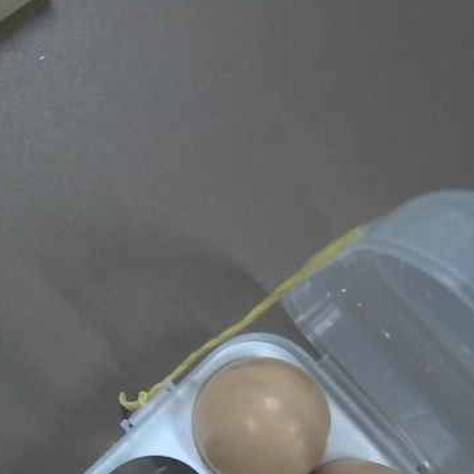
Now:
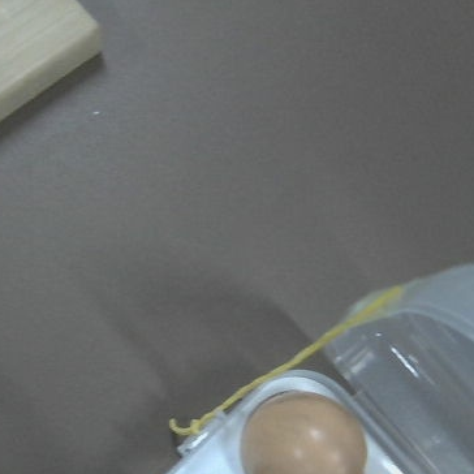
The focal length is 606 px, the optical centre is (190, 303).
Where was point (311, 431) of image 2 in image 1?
[266, 400]
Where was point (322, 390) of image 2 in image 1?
[283, 354]
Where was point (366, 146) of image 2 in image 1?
[339, 94]
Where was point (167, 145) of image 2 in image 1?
[119, 93]
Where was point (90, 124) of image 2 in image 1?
[33, 71]
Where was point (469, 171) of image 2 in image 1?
[452, 121]
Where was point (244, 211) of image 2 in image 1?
[204, 165]
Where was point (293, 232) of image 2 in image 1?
[258, 188]
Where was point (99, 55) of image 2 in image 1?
out of view
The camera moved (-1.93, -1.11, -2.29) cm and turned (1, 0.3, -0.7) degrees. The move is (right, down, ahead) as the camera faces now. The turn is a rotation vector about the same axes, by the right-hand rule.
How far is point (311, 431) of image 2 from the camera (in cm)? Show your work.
In image 1: (266, 400)
Lens distortion: small
Without the rotation = (266, 400) rotated by (-1, -0.3, 0.7) degrees = (262, 412)
Shift in x = 262 - 311 = -49 px
Pixels from centre = 262 - 190 = 72 px
Depth = (focal length * move right - pixels from centre * move ahead) / shift = (606 * (-1.93) - 72 * (-2.29)) / (-49) = (-1169.58 - (-164.88)) / (-49) = -1004.7 / (-49) = 20.5 cm
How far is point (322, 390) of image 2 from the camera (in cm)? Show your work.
In image 1: (283, 354)
Lens distortion: small
Without the rotation = (283, 354) rotated by (-1, -0.3, 0.7) degrees = (279, 366)
Shift in x = 279 - 322 = -43 px
Pixels from centre = 279 - 190 = 89 px
Depth = (focal length * move right - pixels from centre * move ahead) / shift = (606 * (-1.93) - 89 * (-2.29)) / (-43) = (-1169.58 - (-203.81)) / (-43) = -965.77 / (-43) = 22.5 cm
